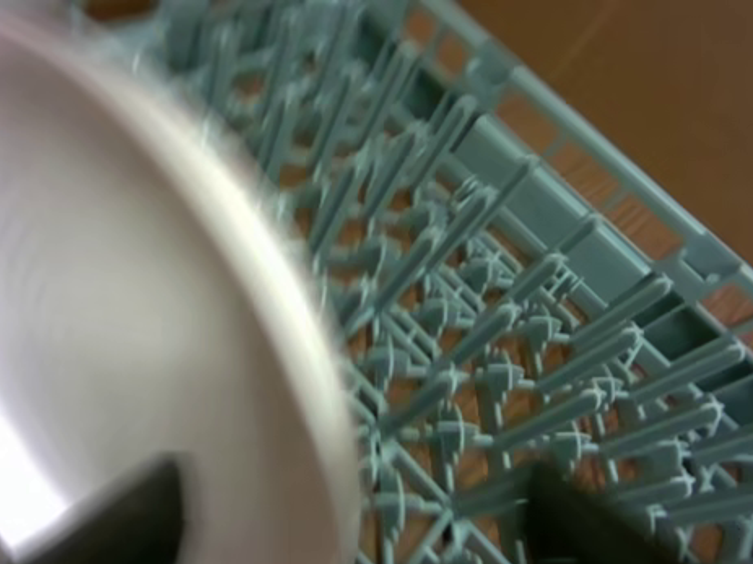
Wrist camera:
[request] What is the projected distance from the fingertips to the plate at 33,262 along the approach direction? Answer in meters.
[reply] roughly 0.057 m
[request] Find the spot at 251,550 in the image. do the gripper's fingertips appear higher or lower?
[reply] higher
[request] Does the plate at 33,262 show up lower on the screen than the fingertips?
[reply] no
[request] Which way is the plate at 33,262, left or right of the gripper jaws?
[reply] left
